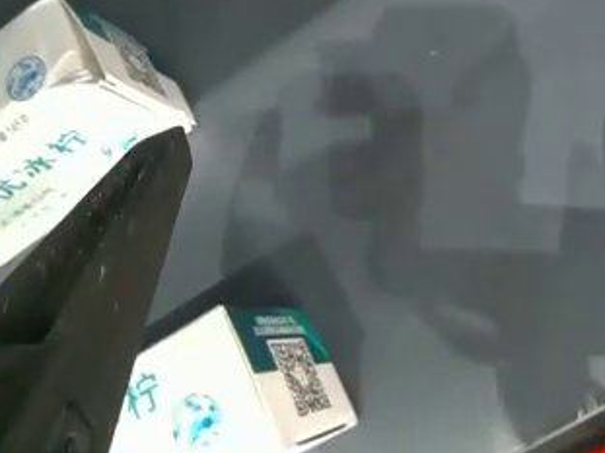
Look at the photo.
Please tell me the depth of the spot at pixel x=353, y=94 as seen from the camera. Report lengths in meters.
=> 0.209 meters
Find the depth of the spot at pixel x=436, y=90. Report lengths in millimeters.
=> 197 millimeters
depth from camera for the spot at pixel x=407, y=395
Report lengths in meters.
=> 0.189 meters
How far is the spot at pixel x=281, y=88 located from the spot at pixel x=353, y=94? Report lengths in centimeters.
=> 2.7 centimeters
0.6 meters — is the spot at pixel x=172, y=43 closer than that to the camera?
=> Yes
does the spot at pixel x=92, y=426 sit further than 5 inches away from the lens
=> No
